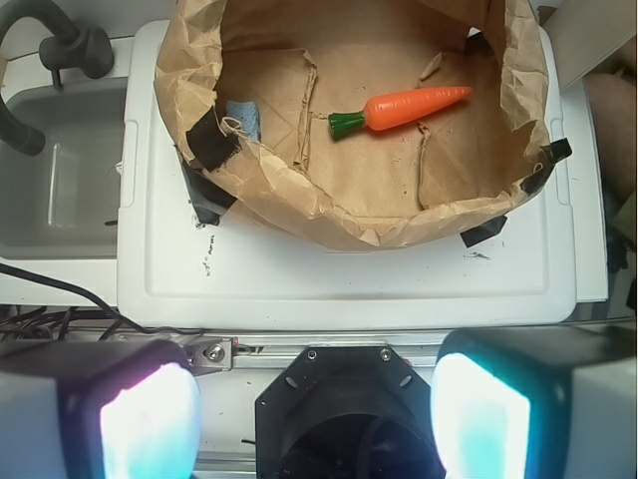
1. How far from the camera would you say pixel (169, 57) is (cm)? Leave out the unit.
19.9
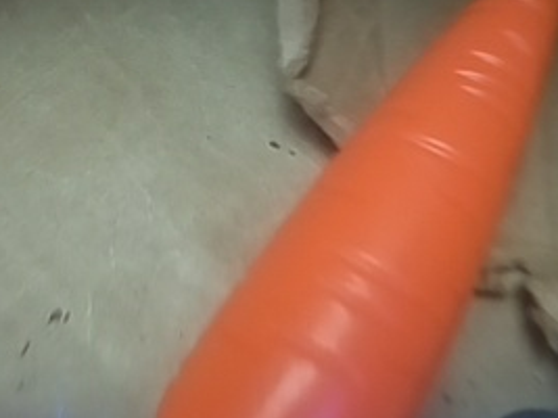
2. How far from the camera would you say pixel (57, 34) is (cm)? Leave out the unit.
10.9
